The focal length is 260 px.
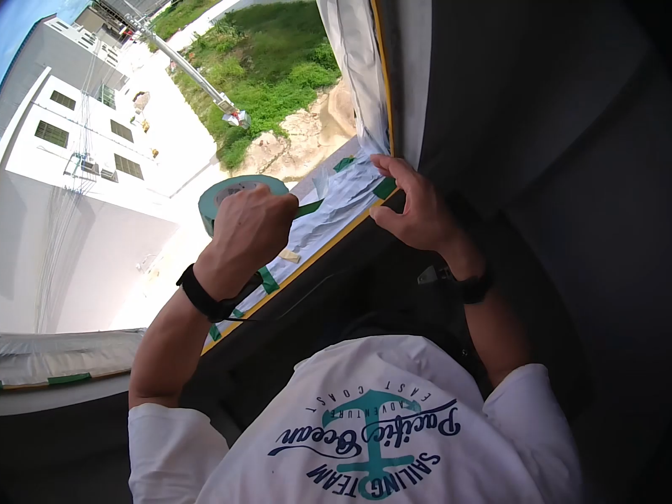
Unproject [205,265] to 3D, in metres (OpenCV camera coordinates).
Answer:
(-0.135, 0.014, 0.243)

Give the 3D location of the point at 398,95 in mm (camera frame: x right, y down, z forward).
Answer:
(115, -270, 382)

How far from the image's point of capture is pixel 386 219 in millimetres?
288

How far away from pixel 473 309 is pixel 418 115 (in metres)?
0.328

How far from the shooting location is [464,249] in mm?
274

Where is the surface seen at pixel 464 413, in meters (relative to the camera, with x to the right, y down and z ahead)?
(0.140, 0.169, 0.211)

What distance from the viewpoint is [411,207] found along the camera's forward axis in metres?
0.280

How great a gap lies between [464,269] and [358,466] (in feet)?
0.778

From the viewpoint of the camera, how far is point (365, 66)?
33.1cm

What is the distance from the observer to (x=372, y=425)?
0.227 metres

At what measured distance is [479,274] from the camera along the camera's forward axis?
27.4cm

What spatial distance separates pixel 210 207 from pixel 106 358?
630 mm

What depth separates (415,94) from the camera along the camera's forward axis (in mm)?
345

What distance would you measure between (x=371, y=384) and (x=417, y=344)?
0.404 ft

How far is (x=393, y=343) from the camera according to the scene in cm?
38.8

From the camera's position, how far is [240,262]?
9.81 inches
